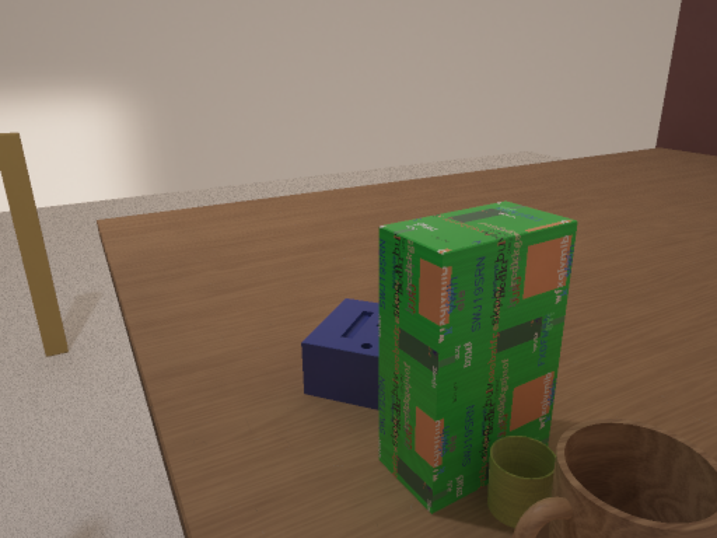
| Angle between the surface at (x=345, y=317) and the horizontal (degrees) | 1 |
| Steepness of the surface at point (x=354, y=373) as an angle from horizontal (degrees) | 90 |
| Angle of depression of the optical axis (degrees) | 21 |
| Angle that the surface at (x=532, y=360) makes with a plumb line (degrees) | 0 |
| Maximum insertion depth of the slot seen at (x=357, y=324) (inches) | 0.2 |
